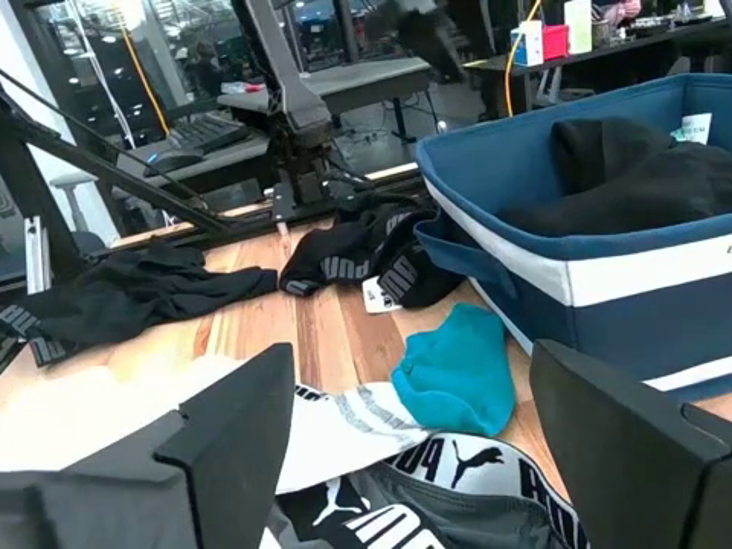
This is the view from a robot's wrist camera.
Please report the distance between the lens and the point at (x=581, y=302). I need it in centimeters. Tell me briefly.
Depth: 22.1 centimeters.
Taking depth into account, what's the distance between the point at (x=284, y=374) and the point at (x=476, y=130) in centimeters? Tell me briefly.
Around 40.3 centimeters.
What's the distance from my viewpoint to the point at (x=206, y=188) in centimeters? Tell me briefly.
Somewhere near 104.3 centimeters.
